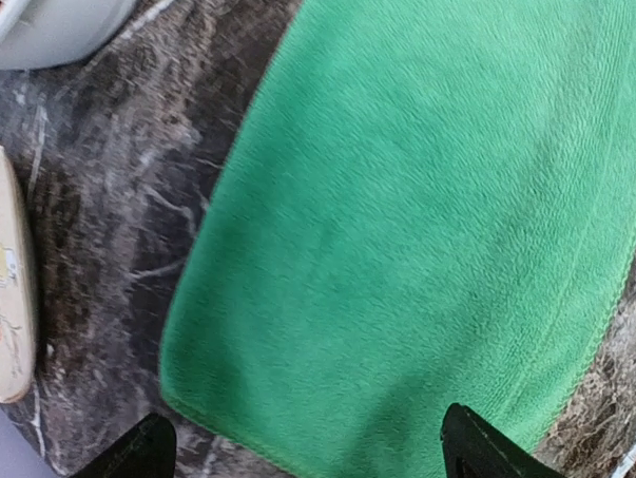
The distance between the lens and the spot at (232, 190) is 139 millimetres.
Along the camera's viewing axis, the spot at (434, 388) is 124 millimetres out.
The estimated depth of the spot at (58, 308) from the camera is 182 millimetres.
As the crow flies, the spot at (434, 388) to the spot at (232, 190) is 109 millimetres.
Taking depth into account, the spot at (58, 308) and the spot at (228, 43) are 183 millimetres apart.
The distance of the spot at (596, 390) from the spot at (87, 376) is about 260 millimetres.
